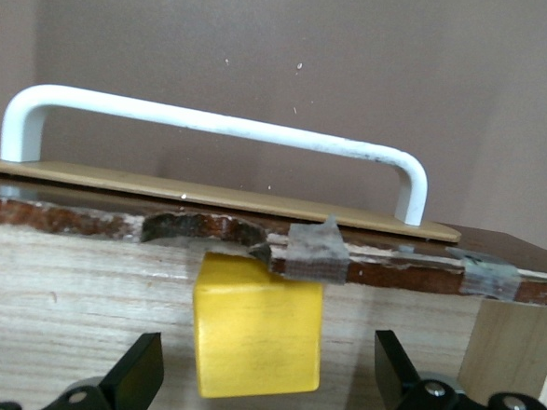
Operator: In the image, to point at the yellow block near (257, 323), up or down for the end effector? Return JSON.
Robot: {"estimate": "up"}
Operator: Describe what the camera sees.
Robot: A white bar handle is mounted on a tan strip on a brown panel whose front edge is chipped and patched with tape. Below the edge, a yellow block sits against a pale wood-grain surface. Two black gripper fingers reach in from the bottom of the view.
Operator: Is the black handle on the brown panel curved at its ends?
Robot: Yes, but the handle is white, not black.
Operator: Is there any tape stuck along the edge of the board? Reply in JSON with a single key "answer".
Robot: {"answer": "yes"}
